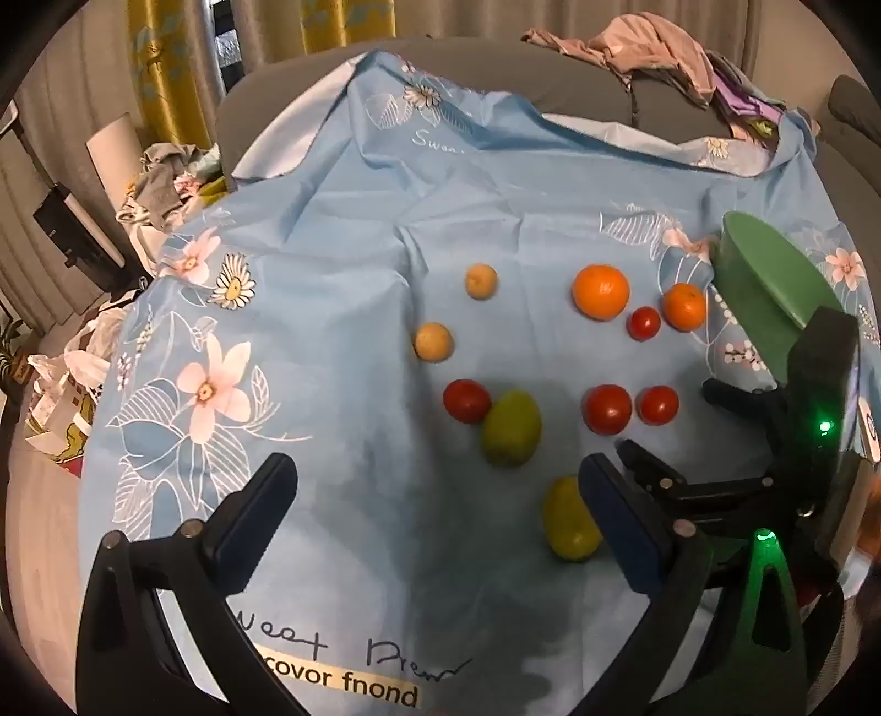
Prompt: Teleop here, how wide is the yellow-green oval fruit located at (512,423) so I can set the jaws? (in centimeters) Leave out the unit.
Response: 3.2

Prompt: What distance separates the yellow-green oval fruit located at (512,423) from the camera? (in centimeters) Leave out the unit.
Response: 17.2

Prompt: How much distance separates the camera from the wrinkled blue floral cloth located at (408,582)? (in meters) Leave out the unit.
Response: 0.145

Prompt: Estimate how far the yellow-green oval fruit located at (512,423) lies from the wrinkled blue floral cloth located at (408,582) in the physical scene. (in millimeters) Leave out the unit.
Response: 101

